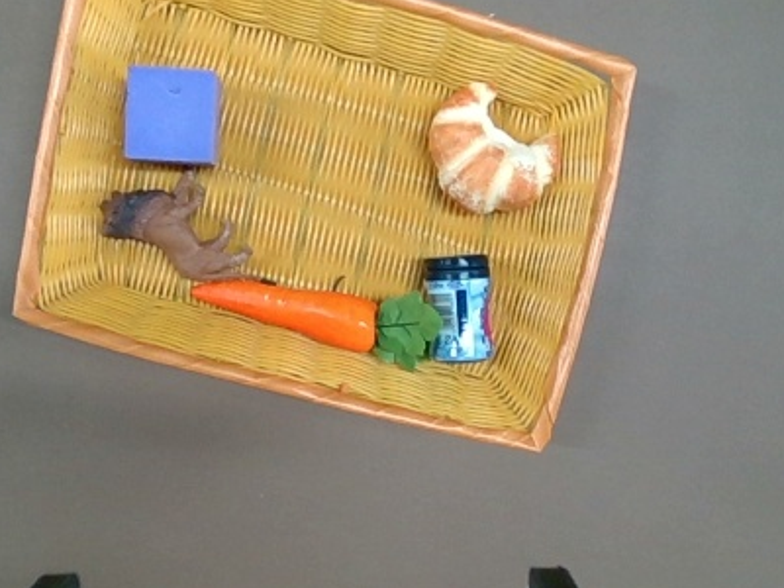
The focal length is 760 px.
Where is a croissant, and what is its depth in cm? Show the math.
Pixel: (487, 169)
Edge pixels: (436, 117), (540, 194)
Size in the image = sqrt((540 - 436)^2 + (194 - 117)^2) = 129 px
True size: about 9.5 cm
Distance from the camera = focal length * true size / size in the image = 760 * 9.5 / 129 = 56.0 cm
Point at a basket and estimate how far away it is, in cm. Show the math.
Pixel: (336, 65)
Edge pixels: (43, 113), (599, 257)
Size in the image = sqrt((599 - 43)^2 + (257 - 113)^2) = 574 px
True size: about 39.8 cm
Distance from the camera = focal length * true size / size in the image = 760 * 39.8 / 574 = 52.7 cm
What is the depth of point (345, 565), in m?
0.615
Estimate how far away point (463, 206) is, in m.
0.598
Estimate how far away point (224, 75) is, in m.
0.575
